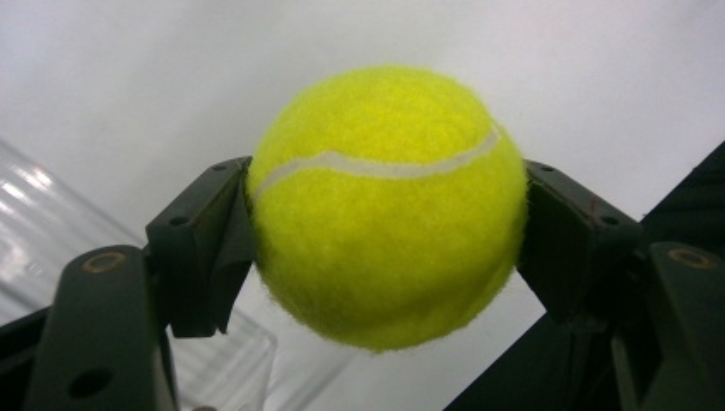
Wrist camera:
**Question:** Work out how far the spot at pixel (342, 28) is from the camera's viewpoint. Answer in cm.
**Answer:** Maybe 18.1 cm.

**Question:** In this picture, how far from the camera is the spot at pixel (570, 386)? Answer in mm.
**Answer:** Looks like 242 mm.

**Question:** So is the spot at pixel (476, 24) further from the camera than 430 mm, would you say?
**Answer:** No

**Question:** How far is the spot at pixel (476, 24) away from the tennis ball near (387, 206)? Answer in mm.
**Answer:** They're about 163 mm apart.

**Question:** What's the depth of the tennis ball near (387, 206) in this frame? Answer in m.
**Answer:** Around 0.061 m.

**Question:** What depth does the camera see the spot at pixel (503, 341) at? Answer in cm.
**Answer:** About 23.0 cm from the camera.

